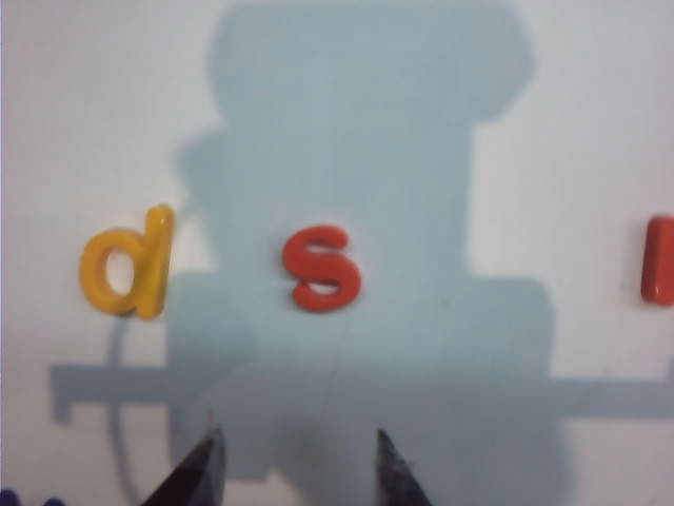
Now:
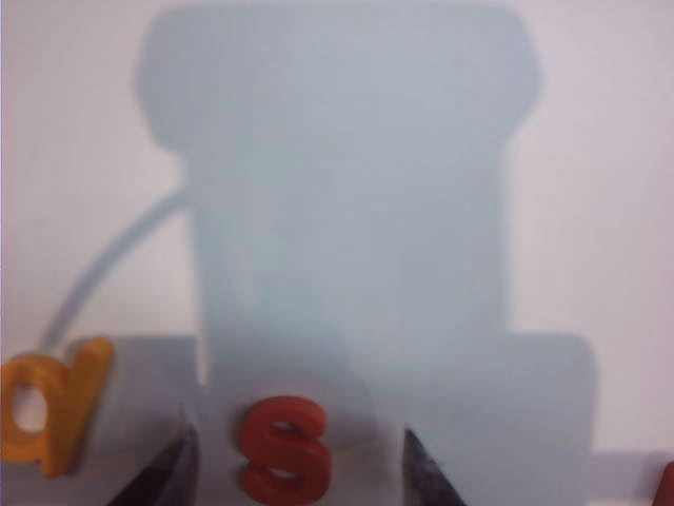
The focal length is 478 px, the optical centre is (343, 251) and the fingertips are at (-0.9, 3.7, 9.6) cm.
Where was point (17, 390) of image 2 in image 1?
[107, 257]
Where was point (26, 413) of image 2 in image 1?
[117, 274]
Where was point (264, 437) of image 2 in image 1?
[303, 254]
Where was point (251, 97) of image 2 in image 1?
out of view
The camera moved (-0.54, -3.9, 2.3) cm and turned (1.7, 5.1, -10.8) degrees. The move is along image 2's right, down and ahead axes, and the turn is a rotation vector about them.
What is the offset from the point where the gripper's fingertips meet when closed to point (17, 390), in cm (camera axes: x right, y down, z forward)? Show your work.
In image 1: (107, 257)
Lens distortion: small
With the camera's turn undone = (107, 257) rotated by (-1.7, -5.1, 10.8) degrees = (54, 221)
Disparity in y = 221 - 390 = -169 px
Pixels from centre = 221 - 251 = -30 px
Depth = (focal length × move down - pixels from centre × move ahead) / disparity = (478 × (-3.9) - (-30) × 2.3) / (-169) = (-1864.2 - (-69)) / (-169) = -1795.2 / (-169) = 10.6 cm
Right of the camera = (x - centre x) × depth / focal length = (17 - 343) × 10.6 / 478 = -7.2 cm
Down from the camera = (y - centre y) × depth / focal length = (390 - 251) × 10.6 / 478 = 3.1 cm
Offset = (right, down, depth) - fingertips = (-7.2, 3.1, 10.6) - (-0.9, 3.7, 9.6) = (-6.3, -0.6, 1.0) cm
Between the fingers? no
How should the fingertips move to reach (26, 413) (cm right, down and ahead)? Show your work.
In image 1: (117, 274)
Lens distortion: small
With the camera's turn undone = (117, 274) rotated by (-1.7, -5.1, 10.8) degrees = (61, 241)
Disparity in y = 241 - 413 = -172 px
Pixels from centre = 241 - 251 = -10 px
Depth = (focal length × move down - pixels from centre × move ahead) / disparity = (478 × (-3.9) - (-10) × 2.3) / (-172) = (-1864.2 - (-23)) / (-172) = -1841.2 / (-172) = 10.7 cm
Right of the camera = (x - centre x) × depth / focal length = (26 - 343) × 10.7 / 478 = -7.1 cm
Down from the camera = (y - centre y) × depth / focal length = (413 - 251) × 10.7 / 478 = 3.6 cm
Offset = (right, down, depth) - fingertips = (-7.1, 3.6, 10.7) - (-0.9, 3.7, 9.6) = (-6.2, -0.1, 1.1) cm
Between the fingers? no
